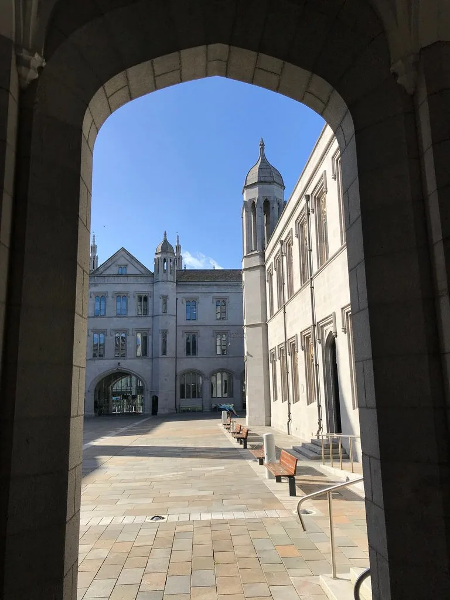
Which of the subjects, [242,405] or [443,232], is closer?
[443,232]

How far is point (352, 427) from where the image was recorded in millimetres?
11750

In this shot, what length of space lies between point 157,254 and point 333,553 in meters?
40.1

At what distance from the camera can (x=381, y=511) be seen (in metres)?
2.98

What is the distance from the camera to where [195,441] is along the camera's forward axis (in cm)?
1764

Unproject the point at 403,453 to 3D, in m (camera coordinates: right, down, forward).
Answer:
(1.18, 1.01, 2.97)

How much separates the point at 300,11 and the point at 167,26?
108cm

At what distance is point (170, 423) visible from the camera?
2866 centimetres

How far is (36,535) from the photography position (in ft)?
9.36

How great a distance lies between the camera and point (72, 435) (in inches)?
123

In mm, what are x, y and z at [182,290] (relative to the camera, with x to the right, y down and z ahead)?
(-4151, -887, 43938)

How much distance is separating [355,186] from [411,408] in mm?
1694

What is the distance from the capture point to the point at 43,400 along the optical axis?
2.99 metres

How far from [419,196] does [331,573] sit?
3.83m

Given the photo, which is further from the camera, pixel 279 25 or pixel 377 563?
pixel 279 25

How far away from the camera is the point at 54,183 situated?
3.30 meters

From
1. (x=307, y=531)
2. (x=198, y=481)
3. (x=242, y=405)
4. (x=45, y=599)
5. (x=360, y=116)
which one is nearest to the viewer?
(x=45, y=599)

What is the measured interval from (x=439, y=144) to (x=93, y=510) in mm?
7223

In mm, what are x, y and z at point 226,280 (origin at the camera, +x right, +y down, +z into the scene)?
(145, -1885, 44500)

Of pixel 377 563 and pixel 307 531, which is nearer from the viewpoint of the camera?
pixel 377 563

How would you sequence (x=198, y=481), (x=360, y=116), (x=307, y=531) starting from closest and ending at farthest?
(x=360, y=116) < (x=307, y=531) < (x=198, y=481)

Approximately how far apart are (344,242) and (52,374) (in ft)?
34.3

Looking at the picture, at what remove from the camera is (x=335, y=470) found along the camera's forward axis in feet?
32.9
